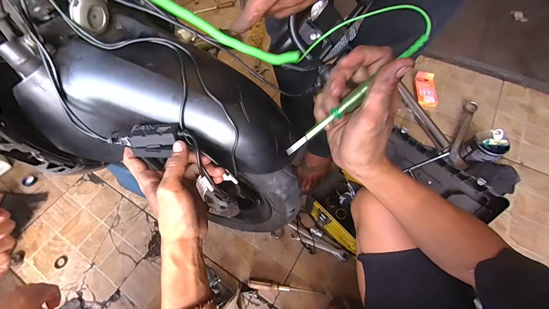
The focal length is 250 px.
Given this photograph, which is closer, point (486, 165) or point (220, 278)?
point (220, 278)

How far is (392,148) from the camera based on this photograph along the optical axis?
2.373 feet

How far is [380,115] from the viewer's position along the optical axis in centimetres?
24.4

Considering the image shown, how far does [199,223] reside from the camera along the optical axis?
0.327m

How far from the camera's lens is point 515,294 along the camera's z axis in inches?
11.89

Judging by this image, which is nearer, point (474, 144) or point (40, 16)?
point (40, 16)

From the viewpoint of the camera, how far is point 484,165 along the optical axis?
792 millimetres

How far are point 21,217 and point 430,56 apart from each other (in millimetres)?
1755

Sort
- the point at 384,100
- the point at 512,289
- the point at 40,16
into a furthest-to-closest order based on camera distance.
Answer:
1. the point at 40,16
2. the point at 512,289
3. the point at 384,100

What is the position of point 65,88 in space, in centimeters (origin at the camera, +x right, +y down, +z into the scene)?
(-28.2, -8.9, 33.2)

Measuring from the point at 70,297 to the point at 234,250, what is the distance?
473mm

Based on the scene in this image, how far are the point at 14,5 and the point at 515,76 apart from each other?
1462 millimetres

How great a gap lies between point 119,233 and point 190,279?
24.60 inches

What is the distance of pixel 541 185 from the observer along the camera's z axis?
780 millimetres

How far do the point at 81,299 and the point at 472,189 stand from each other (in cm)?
110.4

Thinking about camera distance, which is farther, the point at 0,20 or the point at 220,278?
the point at 220,278

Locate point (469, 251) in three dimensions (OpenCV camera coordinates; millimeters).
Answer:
(259, 129, 328)

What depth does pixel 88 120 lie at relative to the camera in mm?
348

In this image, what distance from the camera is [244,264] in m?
0.725

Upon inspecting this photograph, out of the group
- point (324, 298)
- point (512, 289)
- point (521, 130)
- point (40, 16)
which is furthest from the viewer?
point (521, 130)

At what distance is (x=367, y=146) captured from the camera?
0.260m

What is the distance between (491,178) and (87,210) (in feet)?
4.394

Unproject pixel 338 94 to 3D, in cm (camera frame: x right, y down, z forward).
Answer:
(7.2, -6.8, 27.8)
